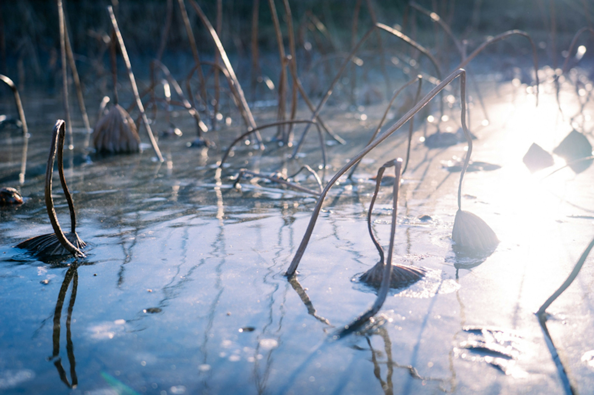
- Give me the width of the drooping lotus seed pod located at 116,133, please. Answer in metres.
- 0.09 metres
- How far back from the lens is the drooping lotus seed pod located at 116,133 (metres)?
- 1.70 metres
